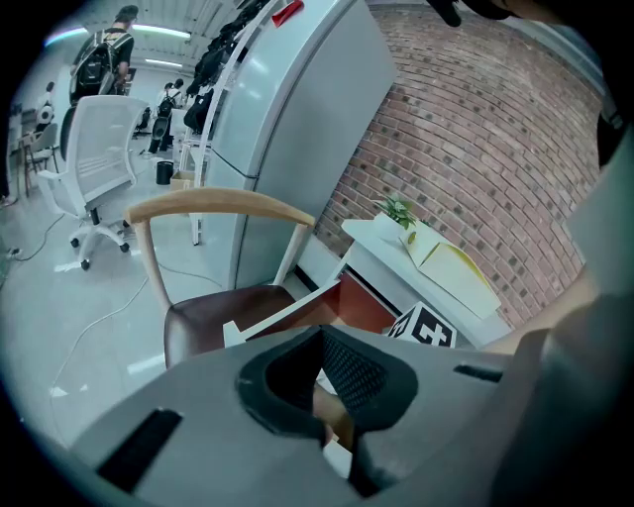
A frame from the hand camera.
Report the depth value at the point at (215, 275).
Around 800 mm.

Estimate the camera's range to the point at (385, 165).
Around 708 mm.

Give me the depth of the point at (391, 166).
Around 691 mm.

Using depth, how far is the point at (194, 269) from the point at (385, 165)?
Around 1304 mm.

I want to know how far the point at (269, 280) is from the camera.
Around 1008 mm.

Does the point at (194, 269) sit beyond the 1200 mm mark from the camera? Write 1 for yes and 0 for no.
0

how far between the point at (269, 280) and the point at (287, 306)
Around 611 mm.

